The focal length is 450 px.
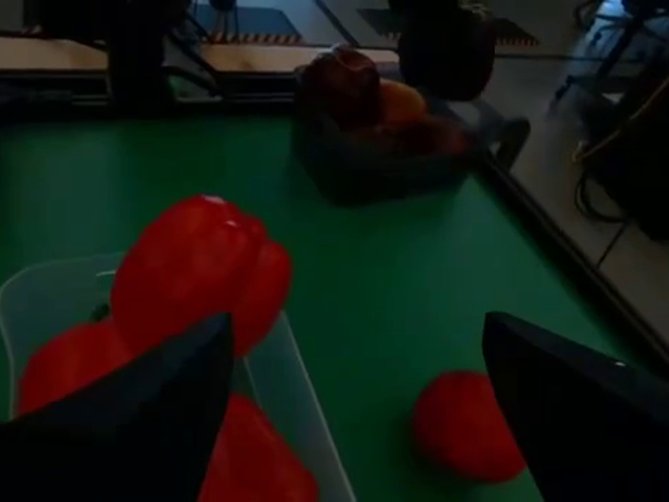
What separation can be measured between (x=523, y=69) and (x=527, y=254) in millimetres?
3317

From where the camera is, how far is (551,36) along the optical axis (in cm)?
388.5

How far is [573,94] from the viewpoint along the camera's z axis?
314.8cm

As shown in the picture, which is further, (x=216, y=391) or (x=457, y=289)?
(x=457, y=289)

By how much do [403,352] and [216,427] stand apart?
271mm

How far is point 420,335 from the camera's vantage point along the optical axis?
36.3 centimetres

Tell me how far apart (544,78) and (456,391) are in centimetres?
353.2

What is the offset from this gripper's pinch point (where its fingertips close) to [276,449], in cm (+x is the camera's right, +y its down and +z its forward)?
(-3.4, 7.2, 9.7)

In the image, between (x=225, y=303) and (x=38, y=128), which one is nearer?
(x=225, y=303)

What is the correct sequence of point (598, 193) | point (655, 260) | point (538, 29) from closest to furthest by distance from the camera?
point (655, 260), point (598, 193), point (538, 29)

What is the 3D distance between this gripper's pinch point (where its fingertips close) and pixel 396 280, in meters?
0.293

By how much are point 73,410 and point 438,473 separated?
11.03 inches

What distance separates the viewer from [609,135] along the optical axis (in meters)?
2.278

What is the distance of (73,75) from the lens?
0.470 metres

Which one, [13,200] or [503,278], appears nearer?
[13,200]

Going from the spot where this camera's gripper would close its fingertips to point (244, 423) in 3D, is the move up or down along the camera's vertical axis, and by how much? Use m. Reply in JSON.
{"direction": "down", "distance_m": 0.061}

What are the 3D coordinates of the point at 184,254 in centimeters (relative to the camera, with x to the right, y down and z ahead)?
(-6.9, 0.2, 20.5)

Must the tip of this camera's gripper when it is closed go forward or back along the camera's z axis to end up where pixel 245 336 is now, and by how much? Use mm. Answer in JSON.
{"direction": "forward", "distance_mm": 112}

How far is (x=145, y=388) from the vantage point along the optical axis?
0.217ft

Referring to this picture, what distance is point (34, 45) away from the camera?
52.7cm

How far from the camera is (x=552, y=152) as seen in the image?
253.1cm

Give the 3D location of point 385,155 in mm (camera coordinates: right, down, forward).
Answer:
(47, -89, 427)

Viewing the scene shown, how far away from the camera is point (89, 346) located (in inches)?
8.44

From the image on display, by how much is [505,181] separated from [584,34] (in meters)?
4.534

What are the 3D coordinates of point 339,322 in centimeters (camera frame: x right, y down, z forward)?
(0.3, 5.6, 35.4)

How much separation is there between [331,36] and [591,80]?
5.839ft

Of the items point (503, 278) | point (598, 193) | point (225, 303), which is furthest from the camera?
point (598, 193)
